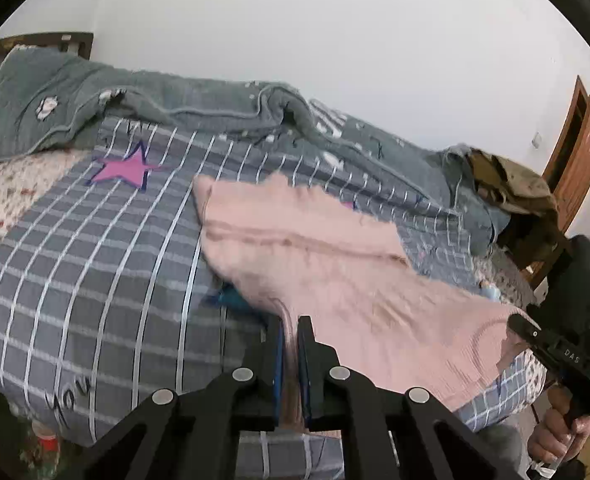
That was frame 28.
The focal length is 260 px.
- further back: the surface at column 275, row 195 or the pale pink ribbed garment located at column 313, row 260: the surface at column 275, row 195
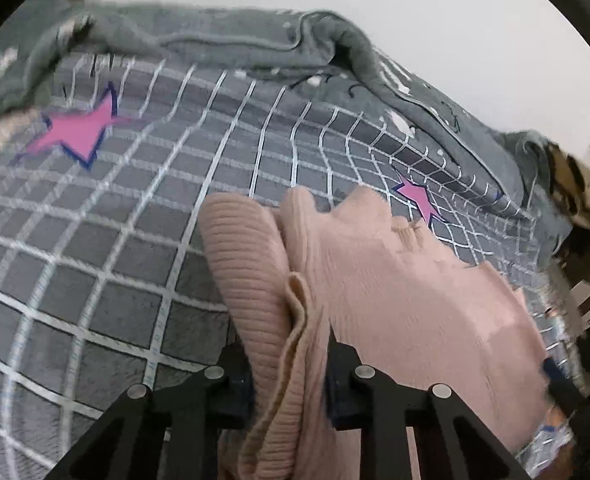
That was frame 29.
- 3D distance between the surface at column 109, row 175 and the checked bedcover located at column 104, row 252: 3.3 inches
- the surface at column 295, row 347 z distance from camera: 3.5 inches
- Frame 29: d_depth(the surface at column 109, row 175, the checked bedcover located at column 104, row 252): 1.7 inches
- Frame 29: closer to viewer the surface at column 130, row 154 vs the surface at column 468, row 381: the surface at column 468, row 381
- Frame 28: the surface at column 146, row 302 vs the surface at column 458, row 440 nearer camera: the surface at column 458, row 440
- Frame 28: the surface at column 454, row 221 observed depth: 27.5 inches
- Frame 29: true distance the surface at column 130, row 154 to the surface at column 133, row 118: 3.6 inches
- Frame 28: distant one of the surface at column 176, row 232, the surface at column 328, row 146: the surface at column 328, row 146
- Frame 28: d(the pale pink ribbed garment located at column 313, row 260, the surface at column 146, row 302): 8.8 inches
